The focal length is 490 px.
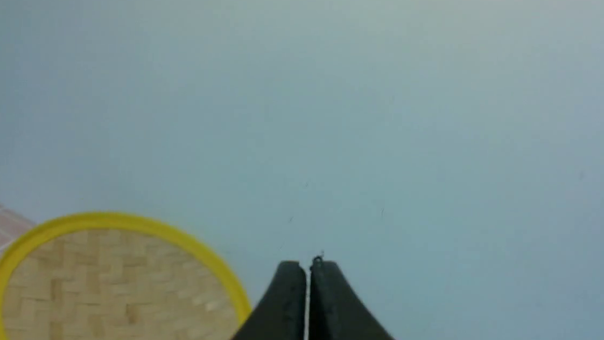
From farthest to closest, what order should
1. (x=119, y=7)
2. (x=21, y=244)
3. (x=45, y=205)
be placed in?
1. (x=45, y=205)
2. (x=119, y=7)
3. (x=21, y=244)

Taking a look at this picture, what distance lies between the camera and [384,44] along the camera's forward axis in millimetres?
583

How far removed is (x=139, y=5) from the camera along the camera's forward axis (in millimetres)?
566

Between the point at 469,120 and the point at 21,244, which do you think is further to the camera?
the point at 469,120

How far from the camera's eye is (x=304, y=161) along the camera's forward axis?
60.7 cm

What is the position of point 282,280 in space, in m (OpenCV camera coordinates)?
(-0.004, 0.024, 0.103)

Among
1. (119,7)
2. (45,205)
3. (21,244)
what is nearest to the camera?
(21,244)

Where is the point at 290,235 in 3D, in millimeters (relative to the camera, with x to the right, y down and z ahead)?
(-15, 84, 625)

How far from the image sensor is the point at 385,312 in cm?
64.7

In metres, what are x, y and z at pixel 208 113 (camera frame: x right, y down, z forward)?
(-0.115, -0.068, 0.593)

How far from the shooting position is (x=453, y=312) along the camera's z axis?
25.53 inches

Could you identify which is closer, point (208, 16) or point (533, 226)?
point (208, 16)

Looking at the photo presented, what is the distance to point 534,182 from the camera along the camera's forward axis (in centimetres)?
61.9

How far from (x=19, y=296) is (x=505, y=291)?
0.566m

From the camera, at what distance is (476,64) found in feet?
1.934

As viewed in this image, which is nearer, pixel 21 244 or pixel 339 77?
pixel 21 244

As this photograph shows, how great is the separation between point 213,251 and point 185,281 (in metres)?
0.071

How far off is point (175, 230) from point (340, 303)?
533 millimetres

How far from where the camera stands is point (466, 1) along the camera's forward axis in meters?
0.575

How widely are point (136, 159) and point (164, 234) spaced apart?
3.91 inches

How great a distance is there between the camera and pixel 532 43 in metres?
0.585

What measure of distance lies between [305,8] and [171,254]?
0.331m

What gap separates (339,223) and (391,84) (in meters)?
0.186
